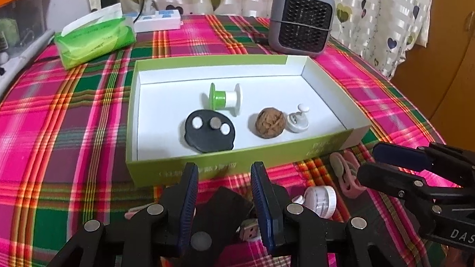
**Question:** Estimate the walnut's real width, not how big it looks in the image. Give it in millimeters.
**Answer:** 29 millimeters

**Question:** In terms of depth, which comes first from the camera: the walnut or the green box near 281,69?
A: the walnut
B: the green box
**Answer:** A: the walnut

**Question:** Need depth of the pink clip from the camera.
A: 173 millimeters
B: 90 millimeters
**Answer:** A: 173 millimeters

